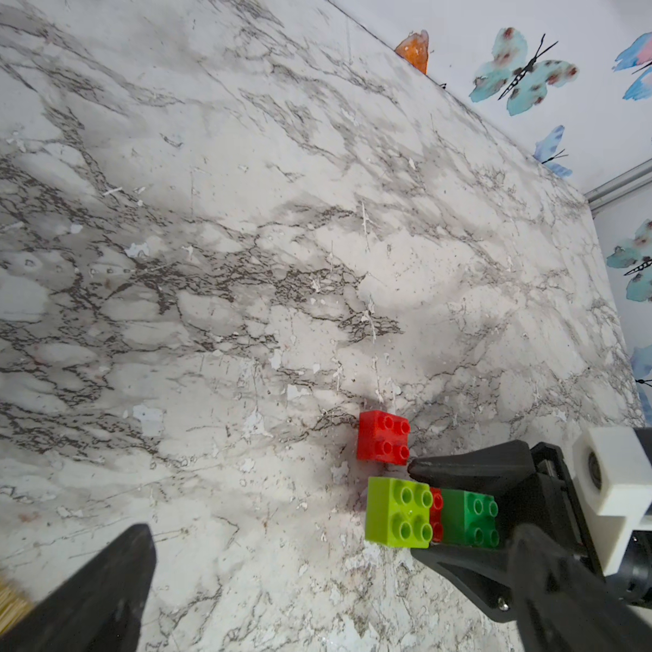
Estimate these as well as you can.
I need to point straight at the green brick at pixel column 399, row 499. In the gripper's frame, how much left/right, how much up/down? Shift 3 cm right and 7 cm down.
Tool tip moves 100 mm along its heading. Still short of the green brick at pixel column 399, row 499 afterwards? Nope.
